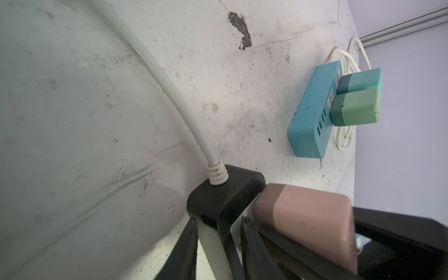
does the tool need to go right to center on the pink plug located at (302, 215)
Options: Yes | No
Yes
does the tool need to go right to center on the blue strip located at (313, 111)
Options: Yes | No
Yes
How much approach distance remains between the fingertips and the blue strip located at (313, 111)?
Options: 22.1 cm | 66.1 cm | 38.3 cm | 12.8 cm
12.8 cm
